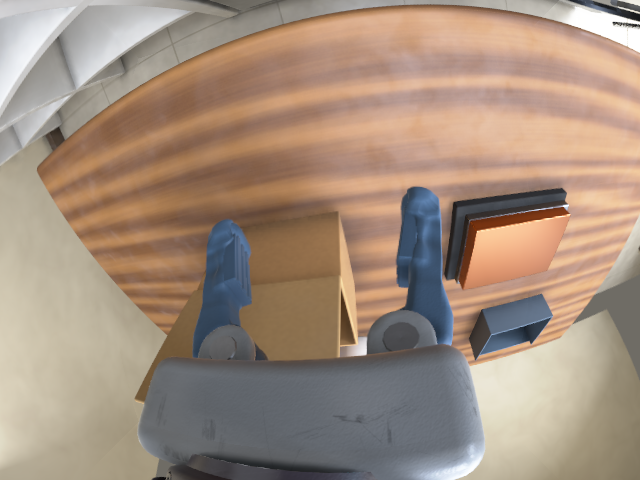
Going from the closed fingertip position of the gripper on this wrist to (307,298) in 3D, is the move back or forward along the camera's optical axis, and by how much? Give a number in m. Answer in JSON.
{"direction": "forward", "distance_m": 0.084}

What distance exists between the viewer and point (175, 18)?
1.592 ft

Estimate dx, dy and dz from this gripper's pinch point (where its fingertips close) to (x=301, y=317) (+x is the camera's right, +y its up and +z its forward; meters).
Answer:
(-0.014, -0.065, 0.067)

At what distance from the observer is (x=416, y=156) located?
254mm

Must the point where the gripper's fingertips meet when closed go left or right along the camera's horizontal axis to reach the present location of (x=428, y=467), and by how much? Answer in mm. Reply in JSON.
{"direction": "right", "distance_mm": 17}

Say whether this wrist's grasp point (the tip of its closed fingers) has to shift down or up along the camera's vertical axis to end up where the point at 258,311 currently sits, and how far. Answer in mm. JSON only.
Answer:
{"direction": "down", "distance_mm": 66}

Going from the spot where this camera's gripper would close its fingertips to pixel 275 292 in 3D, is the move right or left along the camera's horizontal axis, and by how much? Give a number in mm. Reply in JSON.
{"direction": "left", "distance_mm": 38}

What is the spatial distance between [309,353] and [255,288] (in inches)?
3.64

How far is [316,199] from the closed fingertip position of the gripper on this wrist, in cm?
17.5

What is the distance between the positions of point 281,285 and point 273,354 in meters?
0.07

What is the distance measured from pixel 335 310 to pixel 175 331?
13.9 centimetres

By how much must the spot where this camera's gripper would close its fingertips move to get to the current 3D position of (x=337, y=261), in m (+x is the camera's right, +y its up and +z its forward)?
(0.016, -0.028, 0.120)

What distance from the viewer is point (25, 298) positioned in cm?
72.5

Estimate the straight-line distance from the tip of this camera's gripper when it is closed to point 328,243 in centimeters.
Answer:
14.2

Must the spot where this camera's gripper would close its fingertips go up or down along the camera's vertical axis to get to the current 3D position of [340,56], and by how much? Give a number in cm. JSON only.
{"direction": "up", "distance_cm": 15.0}

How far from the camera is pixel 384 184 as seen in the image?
27.8 cm

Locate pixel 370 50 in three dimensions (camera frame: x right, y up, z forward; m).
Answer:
(0.044, 0.164, 0.189)

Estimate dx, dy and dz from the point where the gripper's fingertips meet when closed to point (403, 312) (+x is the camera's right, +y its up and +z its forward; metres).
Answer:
(0.022, -0.028, -0.055)

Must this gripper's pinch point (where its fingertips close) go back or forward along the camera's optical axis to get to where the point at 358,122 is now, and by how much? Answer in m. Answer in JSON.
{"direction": "forward", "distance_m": 0.112}

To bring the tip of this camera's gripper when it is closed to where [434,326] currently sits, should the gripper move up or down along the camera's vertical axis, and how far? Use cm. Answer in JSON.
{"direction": "down", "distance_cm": 3.2}
